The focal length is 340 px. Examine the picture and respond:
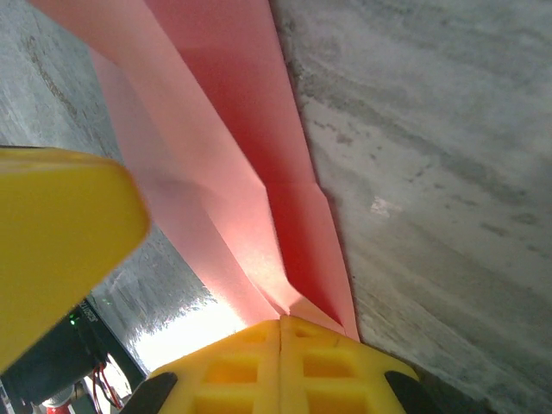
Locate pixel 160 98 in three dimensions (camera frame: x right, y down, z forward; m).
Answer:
(-0.035, -0.032, 0.100)

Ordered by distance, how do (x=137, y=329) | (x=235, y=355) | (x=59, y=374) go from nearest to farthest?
(x=235, y=355) → (x=137, y=329) → (x=59, y=374)

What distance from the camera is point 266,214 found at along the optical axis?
82mm

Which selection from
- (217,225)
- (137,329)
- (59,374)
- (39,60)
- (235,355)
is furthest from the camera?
(59,374)

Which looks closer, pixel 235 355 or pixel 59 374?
pixel 235 355

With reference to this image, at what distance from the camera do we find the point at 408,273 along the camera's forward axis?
61mm

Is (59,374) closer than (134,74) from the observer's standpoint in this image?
No

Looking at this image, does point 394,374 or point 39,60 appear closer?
point 394,374

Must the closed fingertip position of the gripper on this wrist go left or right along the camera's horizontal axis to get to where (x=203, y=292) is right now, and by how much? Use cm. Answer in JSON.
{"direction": "left", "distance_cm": 2.9}

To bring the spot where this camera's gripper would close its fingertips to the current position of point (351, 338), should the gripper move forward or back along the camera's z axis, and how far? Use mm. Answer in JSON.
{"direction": "back", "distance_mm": 17}

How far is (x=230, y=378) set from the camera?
0.072 meters

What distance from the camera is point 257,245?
0.089 metres

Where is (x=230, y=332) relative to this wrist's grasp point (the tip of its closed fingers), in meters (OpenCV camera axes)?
(-0.018, 0.010, 0.028)

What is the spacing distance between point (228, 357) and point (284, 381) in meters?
0.015

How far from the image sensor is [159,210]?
128 mm

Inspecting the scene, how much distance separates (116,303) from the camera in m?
0.238

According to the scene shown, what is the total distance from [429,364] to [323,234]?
32mm

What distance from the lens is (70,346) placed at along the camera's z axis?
0.303m

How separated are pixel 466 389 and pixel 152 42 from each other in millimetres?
110

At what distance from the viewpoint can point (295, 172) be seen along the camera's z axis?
71 millimetres

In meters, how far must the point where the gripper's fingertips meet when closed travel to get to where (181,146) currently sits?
0.062

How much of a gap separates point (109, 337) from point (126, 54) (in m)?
0.270

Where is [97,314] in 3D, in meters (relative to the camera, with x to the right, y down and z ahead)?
(-0.170, 0.101, 0.316)

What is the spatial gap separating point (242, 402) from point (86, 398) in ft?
2.560

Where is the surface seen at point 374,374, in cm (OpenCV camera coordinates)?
(1.8, 3.1, 6.2)

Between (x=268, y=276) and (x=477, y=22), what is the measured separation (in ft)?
0.226

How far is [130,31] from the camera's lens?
10.0 centimetres
